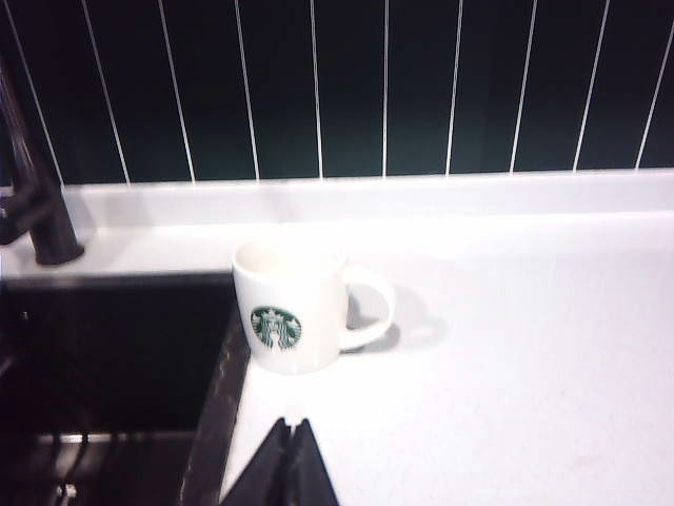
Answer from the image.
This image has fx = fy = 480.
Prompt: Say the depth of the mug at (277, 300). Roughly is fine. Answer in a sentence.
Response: The mug at (277, 300) appears at a camera distance of 13 inches.

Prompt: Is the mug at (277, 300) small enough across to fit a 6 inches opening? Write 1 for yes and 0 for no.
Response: 1

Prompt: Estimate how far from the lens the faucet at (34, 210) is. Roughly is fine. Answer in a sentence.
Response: The picture puts the faucet at (34, 210) at a depth of 19 inches.

